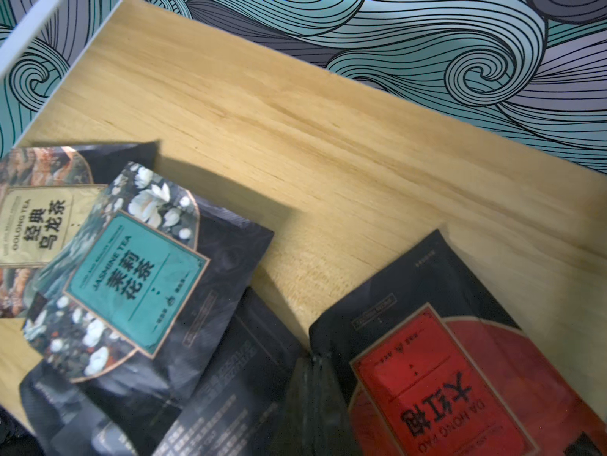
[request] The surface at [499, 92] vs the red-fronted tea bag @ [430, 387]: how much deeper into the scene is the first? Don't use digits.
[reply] Thirty-one centimetres
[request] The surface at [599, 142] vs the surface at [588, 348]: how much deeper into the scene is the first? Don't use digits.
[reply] Thirty-one centimetres
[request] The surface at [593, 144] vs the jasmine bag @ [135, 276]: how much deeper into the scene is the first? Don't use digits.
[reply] Thirty-one centimetres
